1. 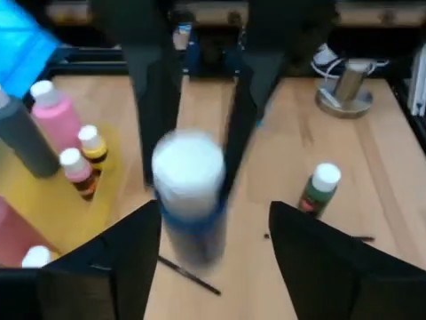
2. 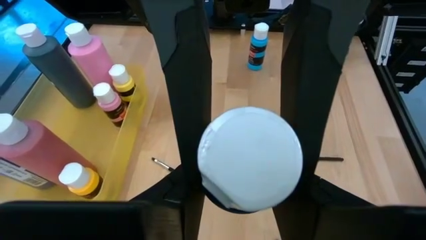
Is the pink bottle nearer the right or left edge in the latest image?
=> left
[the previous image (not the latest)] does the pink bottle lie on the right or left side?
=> left
